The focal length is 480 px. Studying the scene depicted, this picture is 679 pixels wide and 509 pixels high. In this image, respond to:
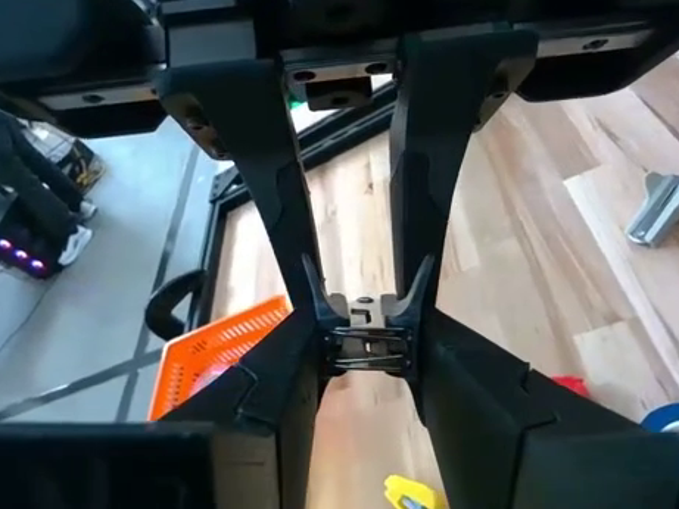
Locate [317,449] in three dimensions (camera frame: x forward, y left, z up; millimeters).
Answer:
(397, 19, -163)

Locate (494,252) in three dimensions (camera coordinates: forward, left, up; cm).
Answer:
(42.3, -13.5, 0.2)

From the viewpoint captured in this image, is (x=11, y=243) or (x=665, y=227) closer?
(x=665, y=227)

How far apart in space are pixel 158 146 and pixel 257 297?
358.9cm

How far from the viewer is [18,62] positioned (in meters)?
0.10

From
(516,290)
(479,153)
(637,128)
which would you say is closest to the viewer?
(516,290)

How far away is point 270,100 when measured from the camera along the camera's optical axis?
112 millimetres

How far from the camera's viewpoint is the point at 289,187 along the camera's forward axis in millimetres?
118

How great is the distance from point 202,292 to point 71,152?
428.1 cm

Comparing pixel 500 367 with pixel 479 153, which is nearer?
pixel 500 367

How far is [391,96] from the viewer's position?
631 mm

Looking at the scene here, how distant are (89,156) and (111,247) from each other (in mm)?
1696

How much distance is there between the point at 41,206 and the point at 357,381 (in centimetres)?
349.0

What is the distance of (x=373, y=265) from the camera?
0.49 meters

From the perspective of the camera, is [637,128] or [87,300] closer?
[637,128]

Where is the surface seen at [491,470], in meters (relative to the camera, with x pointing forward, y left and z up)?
(0.068, -0.021, -0.031)

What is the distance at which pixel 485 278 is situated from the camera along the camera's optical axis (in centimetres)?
41.0

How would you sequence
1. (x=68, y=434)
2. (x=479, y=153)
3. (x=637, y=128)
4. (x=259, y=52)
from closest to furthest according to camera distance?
(x=68, y=434) → (x=259, y=52) → (x=637, y=128) → (x=479, y=153)

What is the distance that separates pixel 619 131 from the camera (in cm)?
43.0

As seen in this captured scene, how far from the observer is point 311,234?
119mm

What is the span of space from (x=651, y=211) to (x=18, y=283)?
13.307ft

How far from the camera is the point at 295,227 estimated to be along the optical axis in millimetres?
119

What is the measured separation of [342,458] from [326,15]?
0.34m
